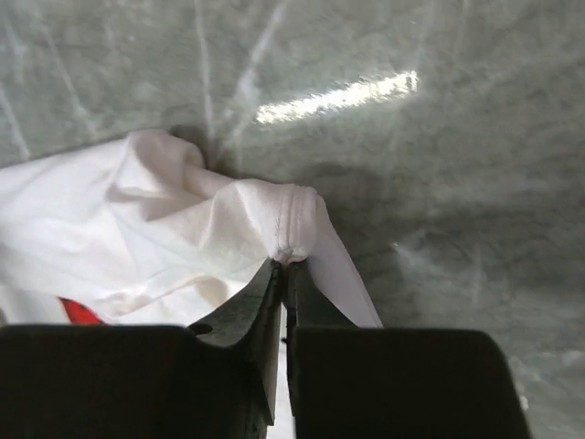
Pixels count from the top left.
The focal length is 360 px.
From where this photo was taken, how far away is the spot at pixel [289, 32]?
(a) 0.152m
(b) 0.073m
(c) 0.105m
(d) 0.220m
a
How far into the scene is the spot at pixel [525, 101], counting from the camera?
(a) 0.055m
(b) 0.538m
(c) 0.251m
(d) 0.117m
d
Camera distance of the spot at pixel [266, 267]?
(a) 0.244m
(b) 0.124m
b
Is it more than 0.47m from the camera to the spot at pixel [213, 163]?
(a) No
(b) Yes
a
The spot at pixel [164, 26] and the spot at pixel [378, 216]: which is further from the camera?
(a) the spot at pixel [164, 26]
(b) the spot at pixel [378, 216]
a
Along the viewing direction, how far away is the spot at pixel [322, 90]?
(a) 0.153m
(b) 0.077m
a
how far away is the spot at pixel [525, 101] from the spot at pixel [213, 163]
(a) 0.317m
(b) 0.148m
b
